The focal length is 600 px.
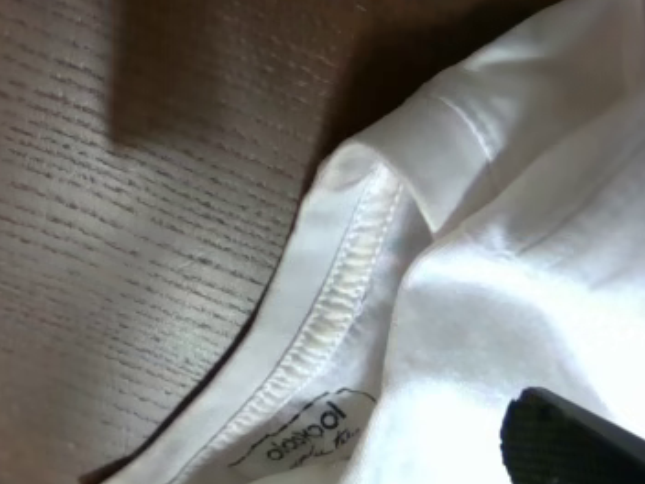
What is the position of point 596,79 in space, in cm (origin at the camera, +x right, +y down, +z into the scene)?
(5.1, -3.1, 11.9)

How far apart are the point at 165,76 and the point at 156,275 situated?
0.172 ft

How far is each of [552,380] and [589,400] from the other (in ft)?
0.037

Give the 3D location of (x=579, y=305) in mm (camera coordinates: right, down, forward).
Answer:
(49, 12, 126)

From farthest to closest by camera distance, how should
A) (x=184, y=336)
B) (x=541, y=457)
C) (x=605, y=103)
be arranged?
(x=184, y=336) → (x=605, y=103) → (x=541, y=457)

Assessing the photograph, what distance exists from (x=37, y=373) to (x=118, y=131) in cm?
8.1

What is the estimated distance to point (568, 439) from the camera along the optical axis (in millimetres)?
87

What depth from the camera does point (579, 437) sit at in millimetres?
85

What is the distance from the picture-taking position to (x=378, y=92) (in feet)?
0.433

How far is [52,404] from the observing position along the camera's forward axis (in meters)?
0.171

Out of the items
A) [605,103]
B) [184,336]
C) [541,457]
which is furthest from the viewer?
[184,336]

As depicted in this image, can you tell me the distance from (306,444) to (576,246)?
9.8 centimetres

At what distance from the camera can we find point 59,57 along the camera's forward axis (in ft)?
0.398

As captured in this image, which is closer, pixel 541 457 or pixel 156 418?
pixel 541 457

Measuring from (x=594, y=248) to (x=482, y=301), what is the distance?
0.88 inches

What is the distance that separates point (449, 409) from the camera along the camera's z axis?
138 millimetres

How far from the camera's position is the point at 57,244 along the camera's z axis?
0.473 feet

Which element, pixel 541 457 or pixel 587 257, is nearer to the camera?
pixel 541 457

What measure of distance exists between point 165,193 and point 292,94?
0.038 m

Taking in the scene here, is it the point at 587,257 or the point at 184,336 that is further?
the point at 184,336

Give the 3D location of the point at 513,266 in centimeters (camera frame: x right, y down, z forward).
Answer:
(3.5, 0.4, 12.1)

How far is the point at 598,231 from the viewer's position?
119mm

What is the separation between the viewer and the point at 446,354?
0.133m
